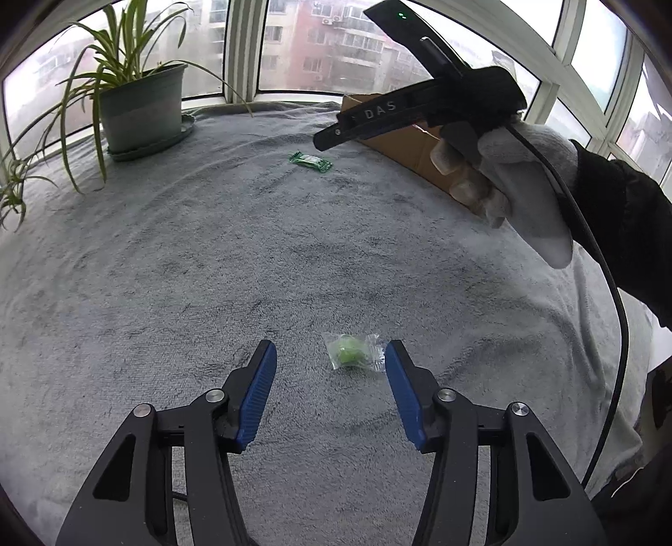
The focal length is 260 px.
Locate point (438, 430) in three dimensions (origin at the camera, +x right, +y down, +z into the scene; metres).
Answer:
(0.033, 0.046, 0.063)

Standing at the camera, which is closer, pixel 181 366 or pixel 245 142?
pixel 181 366

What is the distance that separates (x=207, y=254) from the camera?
0.577 ft

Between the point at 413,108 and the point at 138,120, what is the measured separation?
0.321 metres

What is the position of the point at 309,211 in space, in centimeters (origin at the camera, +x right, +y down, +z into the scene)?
(-1.9, -6.0, 22.3)

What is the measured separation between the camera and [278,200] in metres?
0.226

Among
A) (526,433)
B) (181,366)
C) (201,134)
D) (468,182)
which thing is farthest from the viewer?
(201,134)

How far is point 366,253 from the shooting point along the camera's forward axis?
20.2 cm

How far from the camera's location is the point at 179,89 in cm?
23.7

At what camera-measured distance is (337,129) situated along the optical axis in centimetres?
16.3

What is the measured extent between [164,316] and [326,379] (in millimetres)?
110

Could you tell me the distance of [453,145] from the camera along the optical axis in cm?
15.1

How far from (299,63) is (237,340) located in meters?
0.522

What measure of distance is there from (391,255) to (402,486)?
0.167 m

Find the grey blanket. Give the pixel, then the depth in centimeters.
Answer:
(209,251), 17.8 centimeters

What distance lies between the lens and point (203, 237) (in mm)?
185

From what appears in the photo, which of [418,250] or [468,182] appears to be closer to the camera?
[468,182]

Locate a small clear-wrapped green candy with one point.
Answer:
(352,352)

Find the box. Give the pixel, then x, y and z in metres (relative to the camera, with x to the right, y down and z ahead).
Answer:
(404,145), at (0.096, -0.174, 0.295)

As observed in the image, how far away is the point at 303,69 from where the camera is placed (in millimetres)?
391
